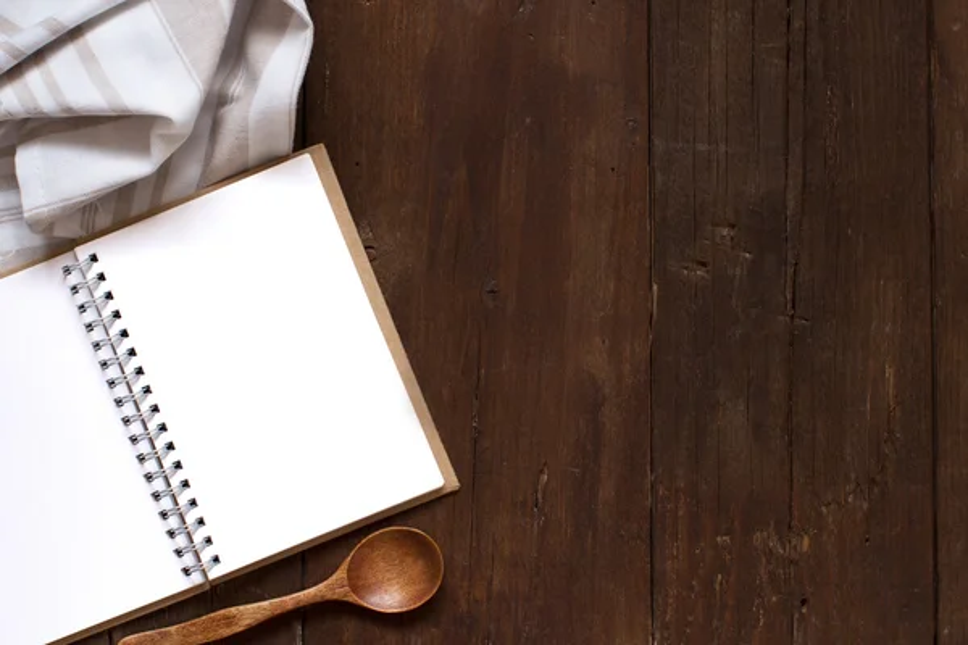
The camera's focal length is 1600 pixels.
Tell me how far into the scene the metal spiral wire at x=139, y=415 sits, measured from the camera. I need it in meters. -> 0.731 meters.
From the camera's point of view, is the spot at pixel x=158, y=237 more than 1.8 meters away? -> No.
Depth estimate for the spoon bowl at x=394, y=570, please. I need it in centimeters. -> 74.1 centimeters.
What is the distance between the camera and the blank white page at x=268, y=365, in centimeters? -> 73.3 centimeters.
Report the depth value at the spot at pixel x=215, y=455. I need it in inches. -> 28.9 inches.
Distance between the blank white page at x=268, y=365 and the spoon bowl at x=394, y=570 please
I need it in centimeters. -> 11.2 centimeters.
